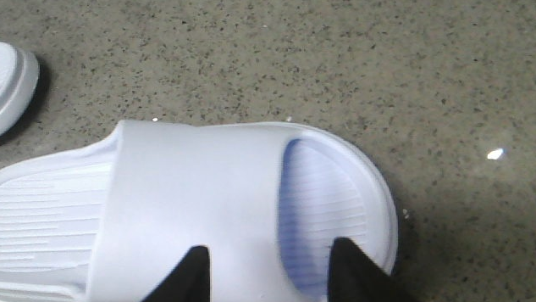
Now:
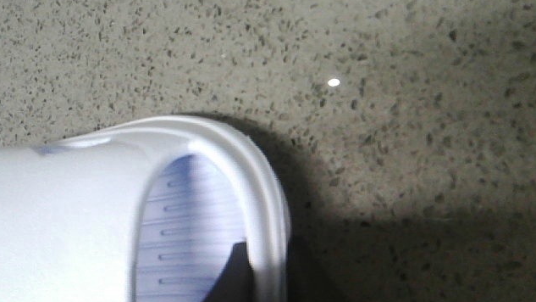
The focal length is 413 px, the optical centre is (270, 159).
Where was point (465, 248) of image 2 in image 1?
[450, 209]
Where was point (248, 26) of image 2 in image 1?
[316, 80]
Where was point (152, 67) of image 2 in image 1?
[241, 95]
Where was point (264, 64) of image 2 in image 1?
[326, 101]
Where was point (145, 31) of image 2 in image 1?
[237, 73]
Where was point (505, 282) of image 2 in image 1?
[472, 227]
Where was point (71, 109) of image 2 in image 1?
[165, 115]
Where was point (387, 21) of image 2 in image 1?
[406, 88]
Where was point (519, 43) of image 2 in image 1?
[478, 108]
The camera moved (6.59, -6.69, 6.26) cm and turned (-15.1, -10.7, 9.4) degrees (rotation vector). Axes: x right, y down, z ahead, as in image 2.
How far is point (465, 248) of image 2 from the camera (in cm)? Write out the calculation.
Match in image 1: (450, 209)
Lens distortion: small
Corrected for the turn = (450, 209) rotated by (15.1, 10.7, -9.4) degrees = (552, 58)
Parallax in y = 58 − 248 = -190 px
Pixels from centre = 58 − 159 = -101 px
Depth = (focal length × move down − pixels from centre × move ahead) ÷ parallax = (413 × (-6.69) − (-101) × 6.26) ÷ (-190) = (-2762.97 − (-632.26)) ÷ (-190) = -2130.71 ÷ (-190) = 11.2 cm
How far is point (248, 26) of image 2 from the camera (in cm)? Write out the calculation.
Match in image 1: (316, 80)
Lens distortion: small
Corrected for the turn = (316, 80) rotated by (15.1, 10.7, -9.4) degrees = (380, -62)
Parallax in x = 380 − 248 = 132 px
Pixels from centre = 380 − 270 = 110 px
Depth = (focal length × move right − pixels from centre × move ahead) ÷ parallax = (413 × 6.59 − 110 × 6.26) ÷ 132 = (2721.67 − 688.6) ÷ 132 = 2033.07 ÷ 132 = 15.4 cm
